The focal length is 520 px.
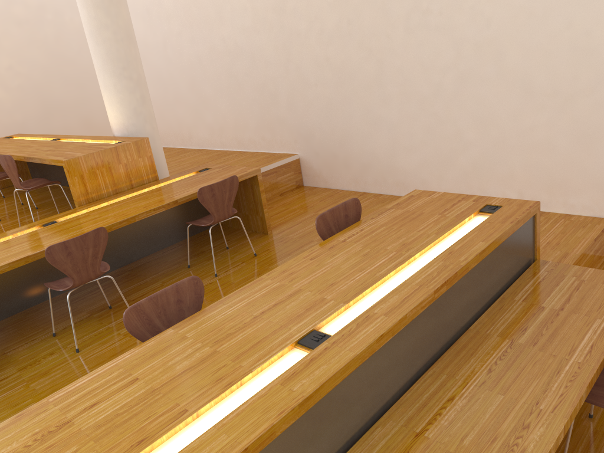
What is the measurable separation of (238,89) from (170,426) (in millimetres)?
5202

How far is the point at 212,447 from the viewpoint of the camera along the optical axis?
1.41 m

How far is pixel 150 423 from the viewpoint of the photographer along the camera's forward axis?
1549 millimetres

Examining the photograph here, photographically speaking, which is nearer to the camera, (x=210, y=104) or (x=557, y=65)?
(x=557, y=65)

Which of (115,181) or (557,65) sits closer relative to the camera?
(557,65)

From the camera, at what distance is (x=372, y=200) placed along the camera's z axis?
512 centimetres

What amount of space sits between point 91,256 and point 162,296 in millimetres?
1229

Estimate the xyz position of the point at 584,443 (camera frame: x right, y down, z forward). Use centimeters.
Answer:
(128, 99, 238)

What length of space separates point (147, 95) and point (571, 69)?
11.9 feet

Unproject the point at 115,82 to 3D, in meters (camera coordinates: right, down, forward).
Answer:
(-1.70, -1.31, 4.77)

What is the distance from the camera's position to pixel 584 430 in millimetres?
2446

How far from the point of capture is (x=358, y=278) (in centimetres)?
224

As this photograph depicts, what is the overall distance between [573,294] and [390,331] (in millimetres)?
1122

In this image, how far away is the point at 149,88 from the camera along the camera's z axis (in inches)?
295

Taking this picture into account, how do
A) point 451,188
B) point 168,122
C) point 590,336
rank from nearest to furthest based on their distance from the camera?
1. point 590,336
2. point 451,188
3. point 168,122

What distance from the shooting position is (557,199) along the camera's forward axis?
13.5ft

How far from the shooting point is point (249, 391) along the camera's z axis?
165 centimetres

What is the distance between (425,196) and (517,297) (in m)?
0.86

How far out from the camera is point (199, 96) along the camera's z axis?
678cm

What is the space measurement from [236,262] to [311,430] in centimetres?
265

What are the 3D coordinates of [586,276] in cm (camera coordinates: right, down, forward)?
(140, 25, 258)

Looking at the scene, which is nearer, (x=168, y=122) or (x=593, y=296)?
(x=593, y=296)

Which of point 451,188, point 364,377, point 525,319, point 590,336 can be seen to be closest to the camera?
point 364,377
